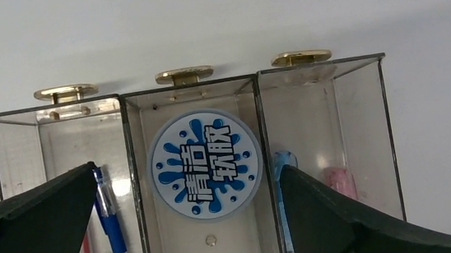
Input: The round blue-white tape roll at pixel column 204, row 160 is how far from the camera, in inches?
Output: 7.0 inches
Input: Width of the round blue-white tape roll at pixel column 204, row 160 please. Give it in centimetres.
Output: 6.3 centimetres
